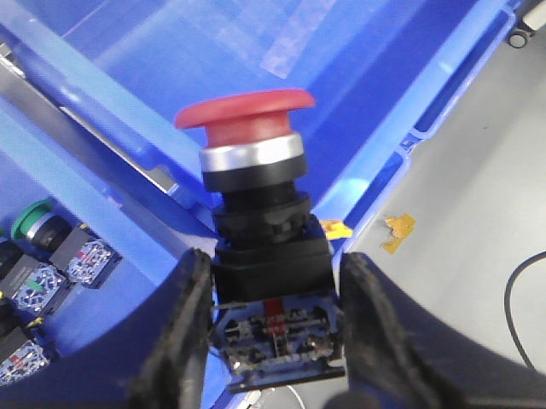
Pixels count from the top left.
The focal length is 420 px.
**Question:** What's the distance between the surface at <373, 61> and the surface at <93, 203>?
**Answer:** ~33.7 cm

**Question:** What's the distance between the surface at <421, 239> and the surface at <200, 70>?
**Answer:** ~88.2 cm

**Question:** What's the distance between the surface at <361, 336> and the surface at <333, 126>?
**Answer:** ~35.0 cm

**Question:** the depth at the surface at <373, 61>?
**Answer:** ~45.4 cm

**Question:** What's the camera depth reading for the surface at <200, 70>?
**Answer:** ~42.1 cm

**Question:** Verify: the surface at <421, 239> has smaller depth from the camera than the surface at <93, 203>.
**Answer:** no

**Question:** is the surface at <333, 126> closer than 20 cm to the camera
**Answer:** no

**Question:** From this vantage point, how far off is the surface at <381, 58>?
**Answer:** ~45.5 cm

